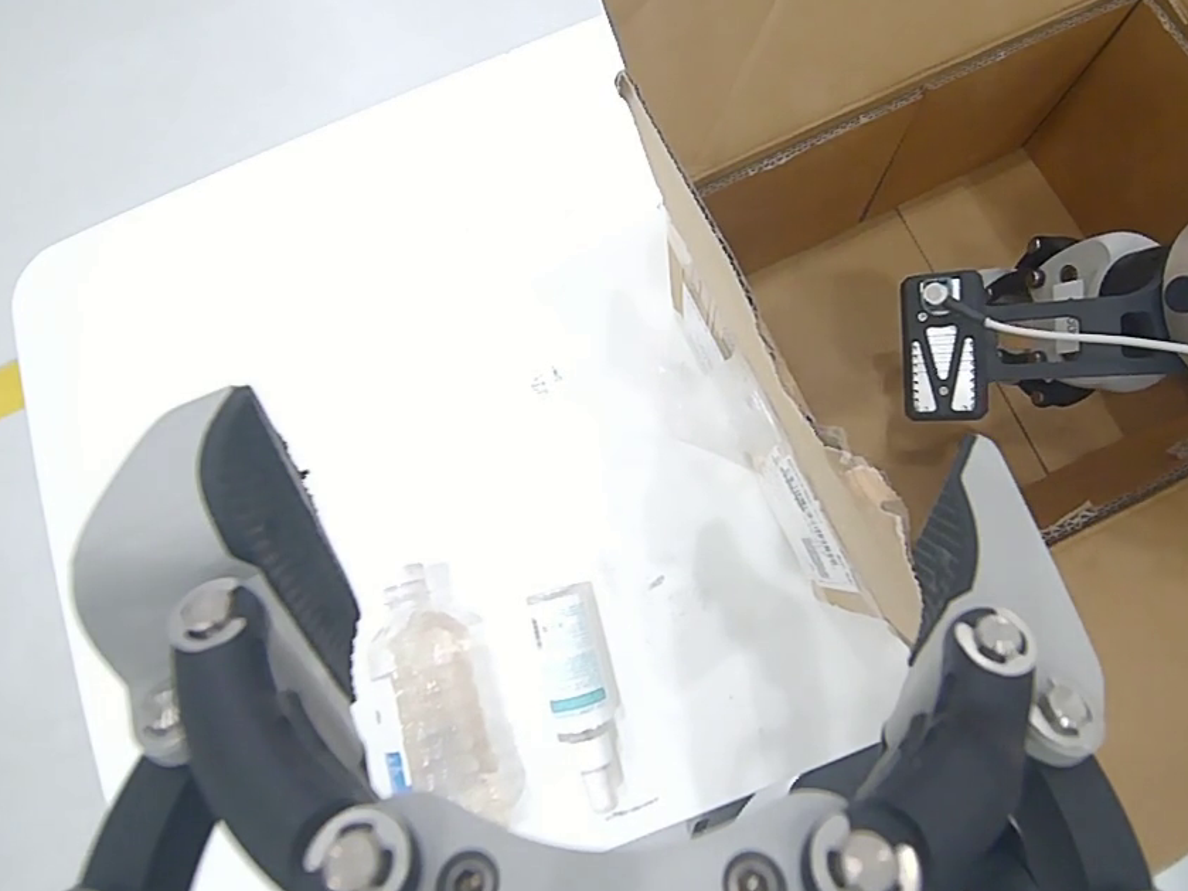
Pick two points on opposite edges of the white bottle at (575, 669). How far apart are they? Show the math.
Real size ≈ 14.6 cm
Endpoints: (558, 588), (606, 814)
Apparent size = √((606 − 558)² + (814 − 588)²) = 231 px
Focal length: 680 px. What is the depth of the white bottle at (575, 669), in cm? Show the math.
Depth = focal length × real size ÷ apparent size = 680 × 14.6 ÷ 231 = 43.0 cm
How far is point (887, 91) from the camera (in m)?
0.353
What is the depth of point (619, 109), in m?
0.544
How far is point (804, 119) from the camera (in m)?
0.350
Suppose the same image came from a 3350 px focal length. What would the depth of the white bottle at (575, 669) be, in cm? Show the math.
Depth = focal length × real size ÷ apparent size = 3350 × 14.6 ÷ 231 = 211.7 cm
